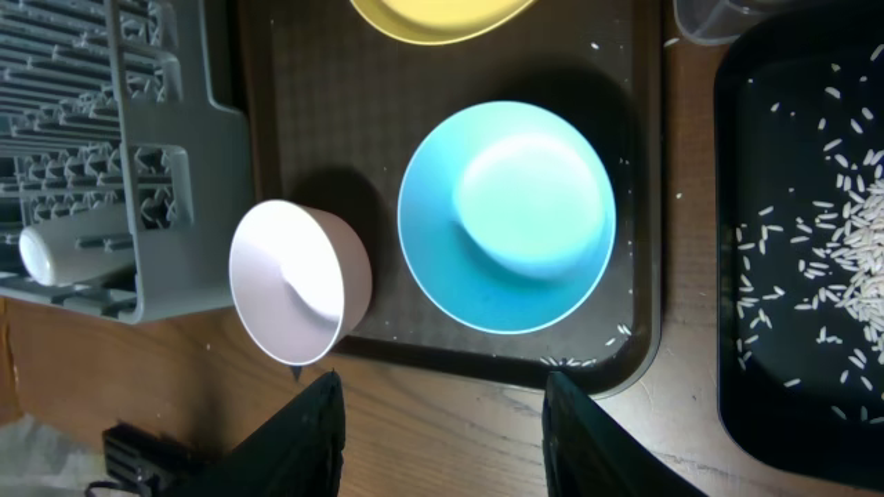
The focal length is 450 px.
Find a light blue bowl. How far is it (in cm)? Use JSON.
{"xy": [507, 214], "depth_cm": 27.0}
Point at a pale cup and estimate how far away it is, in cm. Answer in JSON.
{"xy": [69, 253], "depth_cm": 40.1}
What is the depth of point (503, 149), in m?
0.26
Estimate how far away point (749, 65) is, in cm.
20.2
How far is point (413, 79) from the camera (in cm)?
29.7
